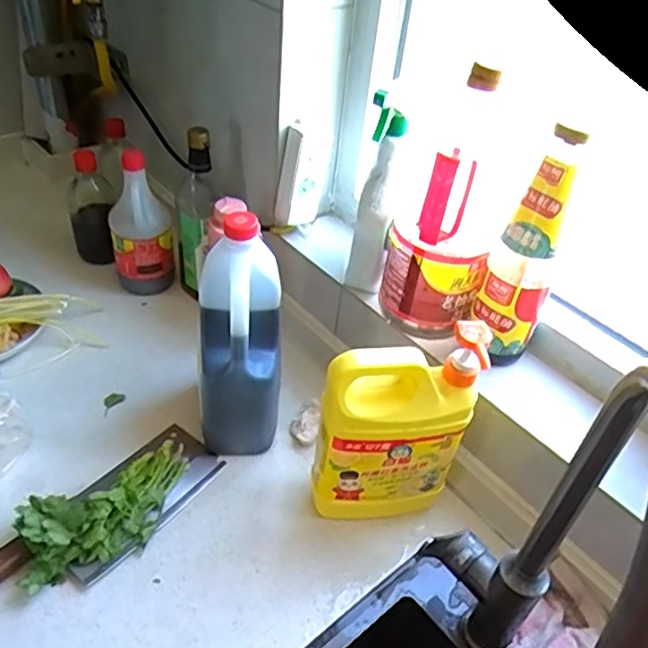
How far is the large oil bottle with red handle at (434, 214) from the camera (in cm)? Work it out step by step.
Opposite edges: (484, 65), (417, 336)
Real size ≈ 29.5 cm
Apparent size = √((484 - 417)² + (336 - 65)²) = 279 px
Focal length ≈ 590 px
Distance = focal length × real size / apparent size = 590 × 29.5 / 279 = 62.4 cm
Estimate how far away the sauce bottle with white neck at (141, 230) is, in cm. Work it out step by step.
Opposite edges: (128, 148), (151, 295)
Real size ≈ 21.5 cm
Apparent size = √((151 - 128)² + (295 - 148)²) = 149 px
Distance = focal length × real size / apparent size = 590 × 21.5 / 149 = 85.1 cm
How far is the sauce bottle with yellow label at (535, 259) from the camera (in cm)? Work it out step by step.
Opposite edges: (571, 126), (492, 364)
Real size ≈ 25.3 cm
Apparent size = √((571 - 492)² + (364 - 126)²) = 251 px
Distance = focal length × real size / apparent size = 590 × 25.3 / 251 = 59.5 cm
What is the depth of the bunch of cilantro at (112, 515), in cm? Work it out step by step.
Opposite edges: (17, 535), (188, 464)
Real size ≈ 19.0 cm
Apparent size = √((188 - 17)² + (535 - 464)²) = 185 px
Distance = focal length × real size / apparent size = 590 × 19.0 / 185 = 60.6 cm
